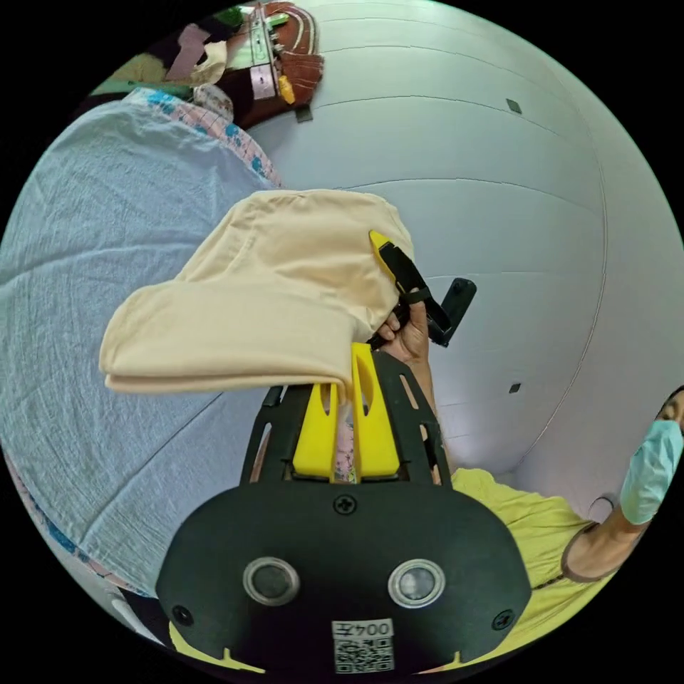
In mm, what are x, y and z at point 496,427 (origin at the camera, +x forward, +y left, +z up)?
(1805, -1748, -921)

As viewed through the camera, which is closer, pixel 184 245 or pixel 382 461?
pixel 382 461

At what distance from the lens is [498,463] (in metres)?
2.32

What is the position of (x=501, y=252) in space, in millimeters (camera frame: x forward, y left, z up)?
(939, -971, 589)

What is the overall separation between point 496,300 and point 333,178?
49.34 inches

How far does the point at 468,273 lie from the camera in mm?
1048

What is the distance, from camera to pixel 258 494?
0.05 metres

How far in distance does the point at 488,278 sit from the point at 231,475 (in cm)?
151.1

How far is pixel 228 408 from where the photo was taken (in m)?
0.35

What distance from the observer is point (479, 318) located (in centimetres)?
119.0

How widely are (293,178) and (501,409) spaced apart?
2580 mm

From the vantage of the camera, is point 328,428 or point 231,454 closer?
point 328,428

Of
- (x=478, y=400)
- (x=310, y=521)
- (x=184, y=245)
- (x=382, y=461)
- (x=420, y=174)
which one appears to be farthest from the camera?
(x=478, y=400)

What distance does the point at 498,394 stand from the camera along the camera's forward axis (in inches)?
60.44

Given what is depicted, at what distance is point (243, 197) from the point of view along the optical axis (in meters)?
0.42

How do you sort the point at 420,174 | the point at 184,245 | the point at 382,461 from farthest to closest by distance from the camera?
the point at 420,174 → the point at 184,245 → the point at 382,461

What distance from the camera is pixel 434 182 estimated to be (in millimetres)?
806

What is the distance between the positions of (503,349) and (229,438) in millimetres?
1756

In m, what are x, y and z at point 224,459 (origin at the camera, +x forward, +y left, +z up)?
(0.304, 0.226, -0.211)

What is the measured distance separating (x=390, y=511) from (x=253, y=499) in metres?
0.04

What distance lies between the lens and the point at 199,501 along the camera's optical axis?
21.4cm

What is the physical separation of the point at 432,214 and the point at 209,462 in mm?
1337

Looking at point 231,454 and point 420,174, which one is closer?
point 231,454
